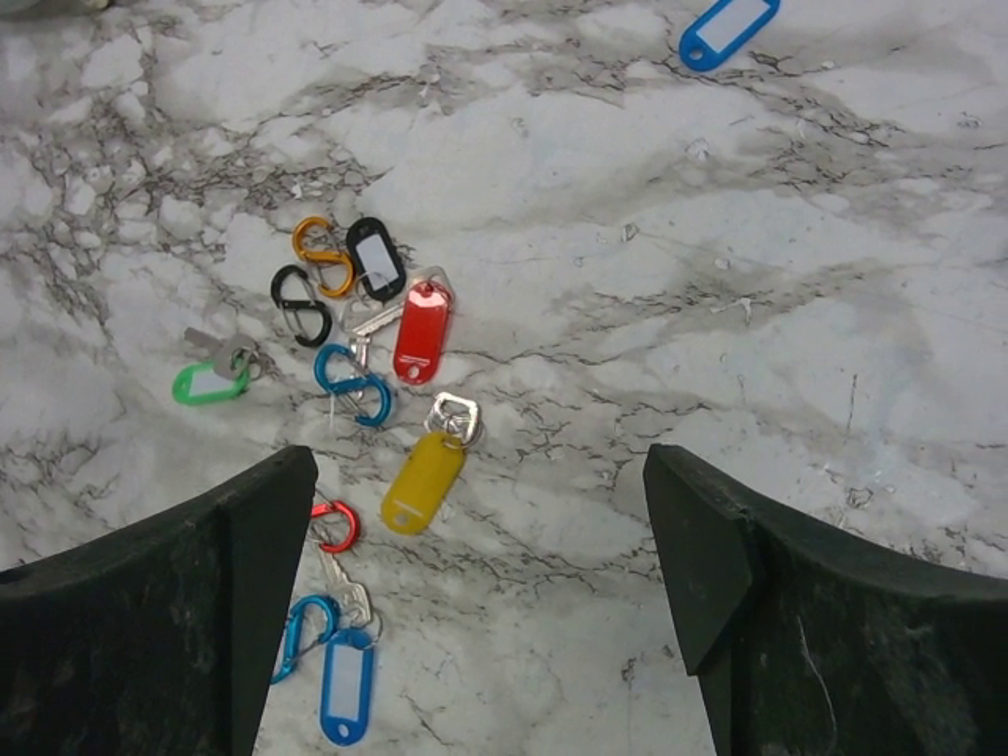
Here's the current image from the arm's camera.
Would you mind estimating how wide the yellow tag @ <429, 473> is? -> 21 mm
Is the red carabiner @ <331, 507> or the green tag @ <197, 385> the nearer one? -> The red carabiner
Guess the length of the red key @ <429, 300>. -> 48 mm
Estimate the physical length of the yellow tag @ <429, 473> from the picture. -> 49 mm
